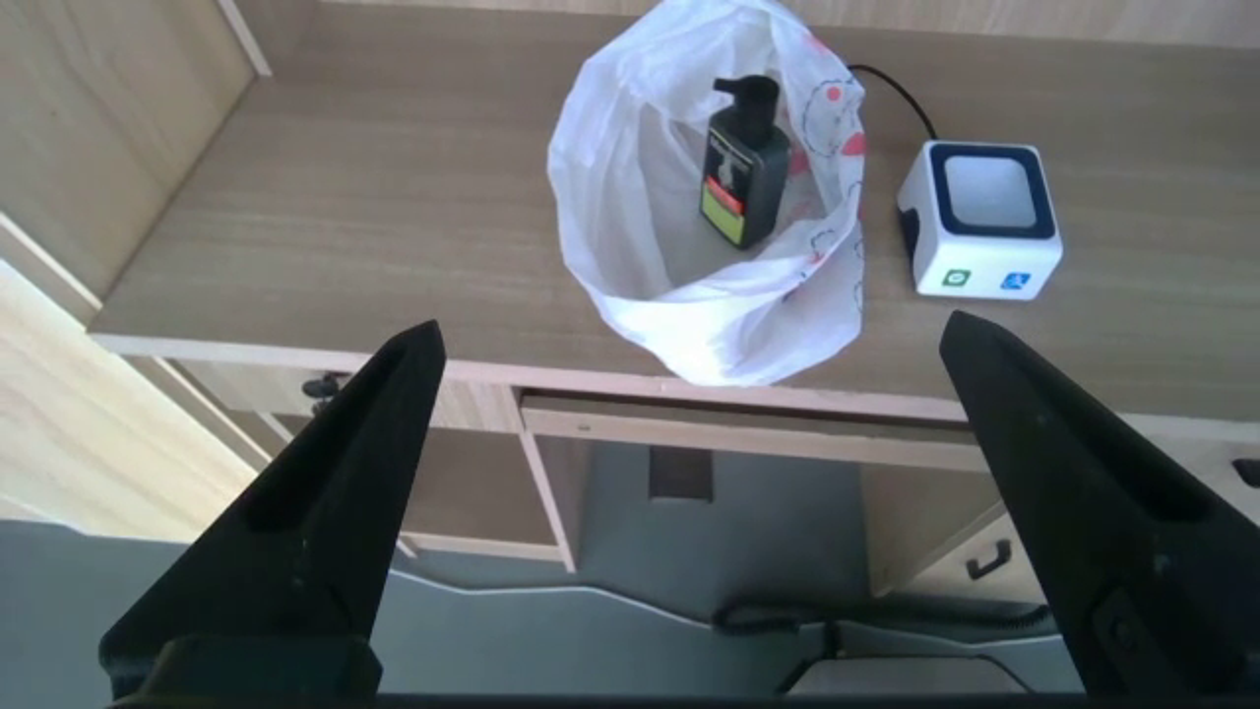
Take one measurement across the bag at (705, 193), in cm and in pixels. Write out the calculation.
Real span: about 21.0 cm
Opposite edges: (556, 193), (859, 193)
Apparent span = 859 - 556 = 303 px
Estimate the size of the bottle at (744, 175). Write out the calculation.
Real span: about 12.5 cm
Opposite edges: (736, 246), (757, 76)
Apparent span = sqrt((757 - 736)^2 + (246 - 76)^2) = 171 px
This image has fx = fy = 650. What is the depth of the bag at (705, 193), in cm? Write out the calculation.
Depth = focal length * real span / apparent span = 650 * 21.0 / 303 = 45.0 cm
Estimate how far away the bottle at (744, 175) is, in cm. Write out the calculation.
Depth = focal length * real span / apparent span = 650 * 12.5 / 171 = 47.5 cm
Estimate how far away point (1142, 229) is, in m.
0.53
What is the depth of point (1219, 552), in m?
0.07
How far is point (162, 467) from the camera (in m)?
0.73
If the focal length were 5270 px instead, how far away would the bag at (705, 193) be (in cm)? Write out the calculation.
Depth = focal length * real span / apparent span = 5270 * 21.0 / 303 = 365.2 cm
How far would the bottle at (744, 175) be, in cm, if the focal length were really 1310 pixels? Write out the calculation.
Depth = focal length * real span / apparent span = 1310 * 12.5 / 171 = 95.8 cm
